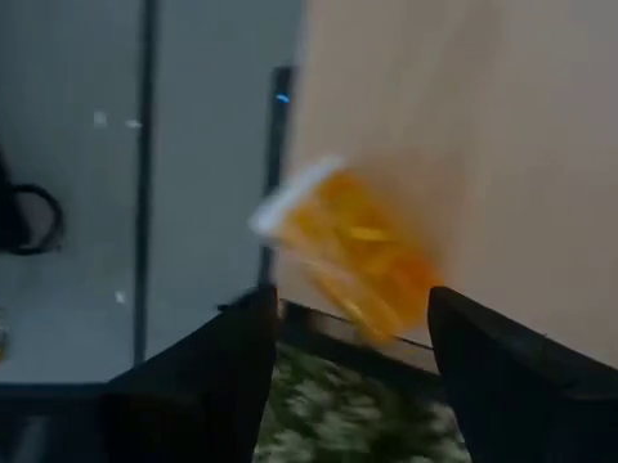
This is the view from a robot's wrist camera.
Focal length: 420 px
**Question:** How much more distant than the spot at <568, 363> is the spot at <228, 116>? Give it in millimetres. Roughly is fine. Digits only.
**Answer:** 1229

**Question:** Is the orange medicine bottle at <346, 263> less than 70 millimetres from the camera? Return a boolean.
**Answer:** False

**Question:** If you measured straight from the spot at <381, 416> to the spot at <228, 116> with a ruler, what would you get? Give it in millimetres. Roughly is fine. Digits only.
**Answer:** 1212

**Question:** Between the spot at <28, 113> and the spot at <381, 416>, which is nearer the lens?
**Answer:** spot at <381, 416>

**Question:** Between the spot at <231, 134> and the orange medicine bottle at <346, 263>, how far is it? Give it in millimetres. Roughly is fine. Digits only.
**Answer:** 1213

**Question:** What's the distance to the spot at <604, 26> from the camera position? Give it in millimetres. Roughly is fine. Digits only.
**Answer:** 131

**Question:** How far is the spot at <604, 26> located from the spot at <215, 196>? Give it in millimetres. Roughly is fine. Digits only.
**Answer:** 1310

